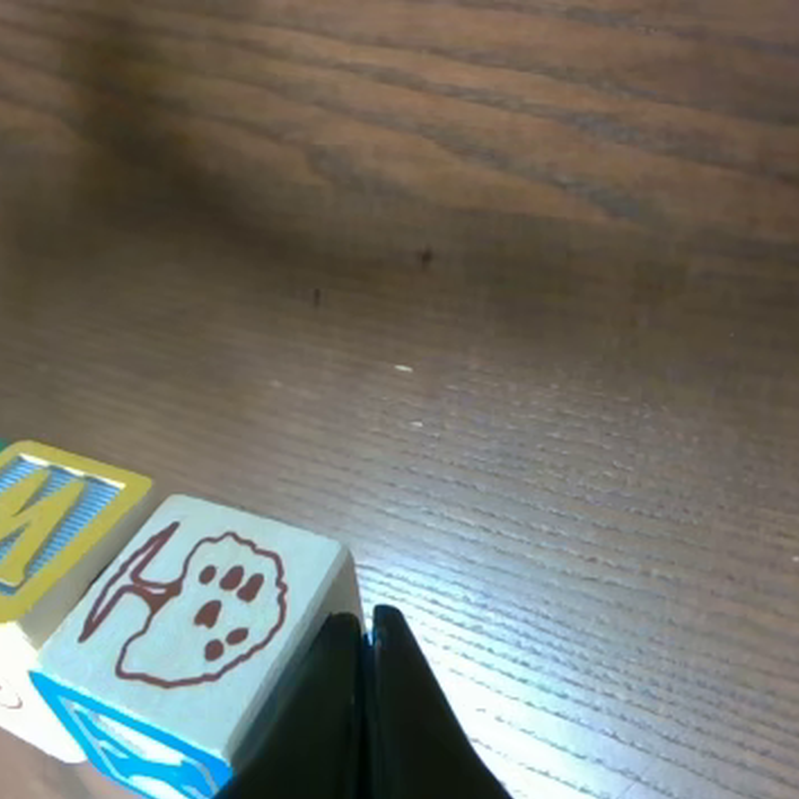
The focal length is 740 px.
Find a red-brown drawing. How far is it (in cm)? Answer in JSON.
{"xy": [217, 610], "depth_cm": 9.2}
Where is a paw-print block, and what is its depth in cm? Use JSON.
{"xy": [177, 644], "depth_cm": 8.9}
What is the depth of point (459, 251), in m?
0.219
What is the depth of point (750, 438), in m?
0.190
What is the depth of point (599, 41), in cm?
20.5
